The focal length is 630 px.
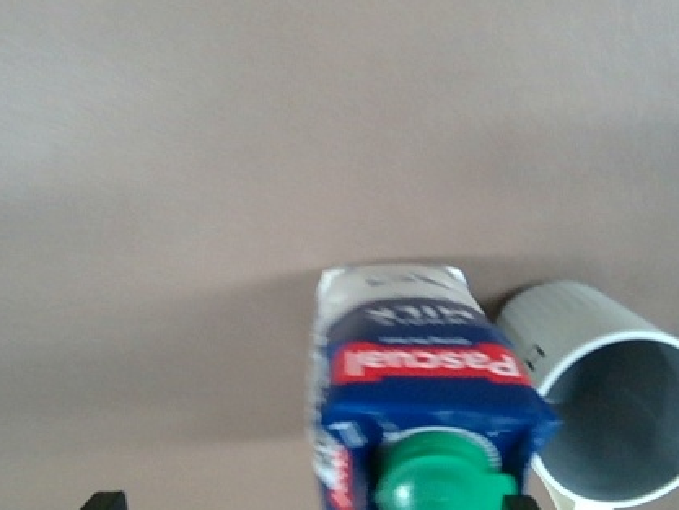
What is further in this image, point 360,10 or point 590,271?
point 590,271

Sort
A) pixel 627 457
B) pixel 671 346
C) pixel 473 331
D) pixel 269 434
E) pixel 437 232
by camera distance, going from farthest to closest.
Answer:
1. pixel 269 434
2. pixel 437 232
3. pixel 627 457
4. pixel 671 346
5. pixel 473 331

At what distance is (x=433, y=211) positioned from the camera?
336 mm

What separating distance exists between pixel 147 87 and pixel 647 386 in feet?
0.96

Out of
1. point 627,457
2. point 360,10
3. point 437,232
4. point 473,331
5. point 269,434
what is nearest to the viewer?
point 473,331

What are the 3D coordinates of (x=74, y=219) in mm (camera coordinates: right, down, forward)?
(-141, -19, 340)

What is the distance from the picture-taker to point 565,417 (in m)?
0.34

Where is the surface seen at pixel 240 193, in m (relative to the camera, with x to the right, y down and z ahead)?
(-0.052, -0.032, 0.336)

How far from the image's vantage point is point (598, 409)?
0.33m

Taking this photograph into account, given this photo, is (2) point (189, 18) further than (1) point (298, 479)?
No

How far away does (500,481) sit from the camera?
0.514ft

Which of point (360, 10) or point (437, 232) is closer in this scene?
point (360, 10)

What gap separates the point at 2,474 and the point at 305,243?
0.762 ft

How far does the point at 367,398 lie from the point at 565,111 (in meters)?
0.22

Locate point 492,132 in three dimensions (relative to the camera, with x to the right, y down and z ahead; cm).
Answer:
(7.9, -6.2, 32.7)

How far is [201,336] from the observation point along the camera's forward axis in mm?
353

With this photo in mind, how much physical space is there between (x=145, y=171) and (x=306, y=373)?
14.0 centimetres

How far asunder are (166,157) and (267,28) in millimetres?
83

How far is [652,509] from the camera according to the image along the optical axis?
14.62 inches

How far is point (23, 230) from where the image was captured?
34.2cm

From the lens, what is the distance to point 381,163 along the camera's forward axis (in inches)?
13.05

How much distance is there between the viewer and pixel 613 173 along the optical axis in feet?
1.08

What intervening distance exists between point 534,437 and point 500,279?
189mm
